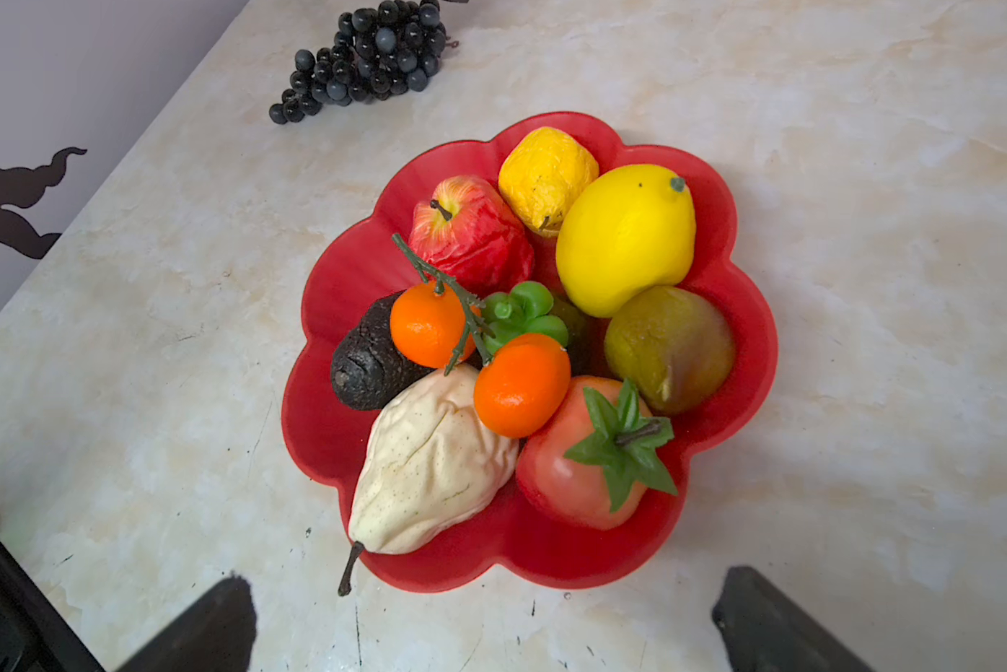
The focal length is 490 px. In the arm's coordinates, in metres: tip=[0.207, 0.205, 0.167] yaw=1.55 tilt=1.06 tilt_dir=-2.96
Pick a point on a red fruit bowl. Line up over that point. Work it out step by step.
Red fruit bowl: at (565, 556)
Spot straight below the gripper: (605, 632)
Offset right in the picture ≈ -0.007 m
Offset up in the picture ≈ 0.024 m
Picture right, in the arm's axes = (cos(yaw), sin(yaw)) = (cos(1.55), sin(1.55)) = (0.021, 1.000)
Picture up, in the arm's axes = (-sin(yaw), cos(yaw)) = (-1.000, 0.021)
Move = offset right × picture right + offset up × picture up = -0.007 × (0.021, 1.000) + 0.024 × (-1.000, 0.021) = (-0.024, -0.006) m
Target = tip + move = (0.207, 0.205) + (-0.024, -0.006) = (0.183, 0.199) m
Length of the move = √((-0.024)² + (-0.006)²) = 0.025 m
Already lined up (within 0.02 m)? 0.025 ≥ 0.02, so no
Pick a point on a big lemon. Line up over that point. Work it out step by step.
Big lemon: at (627, 235)
Spot straight below the gripper: (605, 632)
Offset right in the picture ≈ 0.037 m
Offset up in the picture ≈ 0.141 m
Picture right, in the arm's axes = (cos(yaw), sin(yaw)) = (cos(1.55), sin(1.55)) = (0.021, 1.000)
Picture up, in the arm's axes = (-sin(yaw), cos(yaw)) = (-1.000, 0.021)
Move = offset right × picture right + offset up × picture up = 0.037 × (0.021, 1.000) + 0.141 × (-1.000, 0.021) = (-0.140, 0.040) m
Target = tip + move = (0.207, 0.205) + (-0.140, 0.040) = (0.067, 0.245) m
Length of the move = √((-0.140)² + 0.040²) = 0.146 m
Already lined up (within 0.02 m)? 0.146 ≥ 0.02, so no
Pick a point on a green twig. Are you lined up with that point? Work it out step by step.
Green twig: at (473, 328)
Spot straight below the gripper: (605, 632)
Offset right in the picture ≈ -0.034 m
Offset up in the picture ≈ 0.106 m
Picture right, in the arm's axes = (cos(yaw), sin(yaw)) = (cos(1.55), sin(1.55)) = (0.021, 1.000)
Picture up, in the arm's axes = (-sin(yaw), cos(yaw)) = (-1.000, 0.021)
Move = offset right × picture right + offset up × picture up = -0.034 × (0.021, 1.000) + 0.106 × (-1.000, 0.021) = (-0.107, -0.032) m
Target = tip + move = (0.207, 0.205) + (-0.107, -0.032) = (0.100, 0.173) m
Length of the move = √((-0.107)² + (-0.032)²) = 0.112 m
Lined up (within 0.02 m)? 0.112 ≥ 0.02, so no
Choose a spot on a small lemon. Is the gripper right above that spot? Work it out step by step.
Small lemon: at (550, 166)
Spot straight below the gripper: (605, 632)
Offset right in the picture ≈ 0.004 m
Offset up in the picture ≈ 0.202 m
Picture right, in the arm's axes = (cos(yaw), sin(yaw)) = (cos(1.55), sin(1.55)) = (0.021, 1.000)
Picture up, in the arm's axes = (-sin(yaw), cos(yaw)) = (-1.000, 0.021)
Move = offset right × picture right + offset up × picture up = 0.004 × (0.021, 1.000) + 0.202 × (-1.000, 0.021) = (-0.202, 0.008) m
Target = tip + move = (0.207, 0.205) + (-0.202, 0.008) = (0.005, 0.213) m
Length of the move = √((-0.202)² + 0.008²) = 0.202 m
Lined up (within 0.02 m)? 0.202 ≥ 0.02, so no
